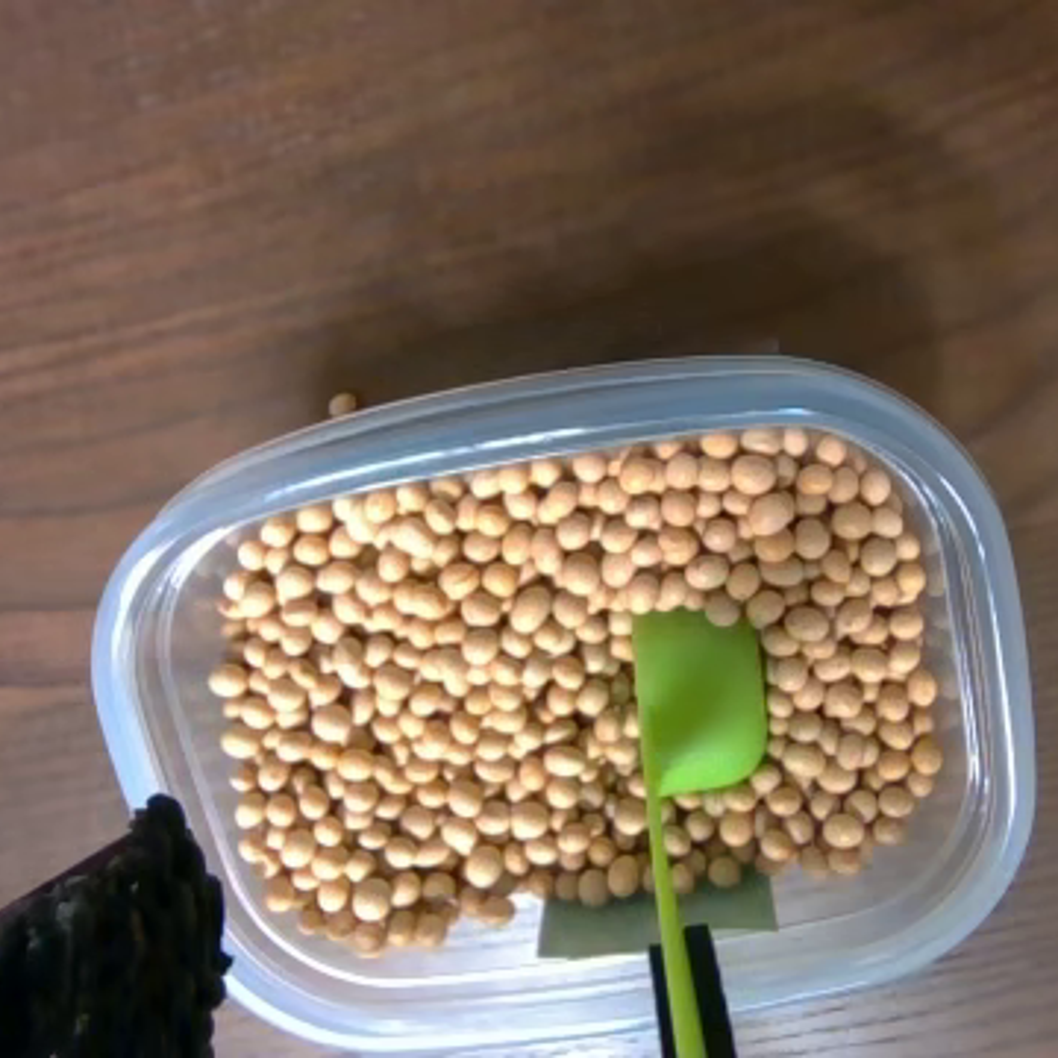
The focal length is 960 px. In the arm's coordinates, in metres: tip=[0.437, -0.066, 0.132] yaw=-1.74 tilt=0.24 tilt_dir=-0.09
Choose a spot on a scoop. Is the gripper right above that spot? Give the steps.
Scoop: at (697, 659)
Where the gripper would land: (663, 632)
Error right in the image ~ 0.006 m
Error up in the image ~ -0.005 m
Image right, in the arm's axes = (cos(yaw), sin(yaw)) = (cos(-1.74), sin(-1.74)) = (-0.168, -0.986)
Image up, in the arm's axes = (-sin(yaw), cos(yaw)) = (0.986, -0.168)
Move = error right * image right + error up * image up = 0.006 * (-0.168, -0.986) + (-0.005) * (0.986, -0.168) = (-0.006, -0.005) m
Goal = tip + move = (0.437, -0.066) + (-0.006, -0.005) = (0.431, -0.071) m
Distance to move = sqrt((-0.006)**2 + (-0.005)**2) = 0.008 m
Lined up (within 0.02 m)? 0.008 < 0.02, so yes
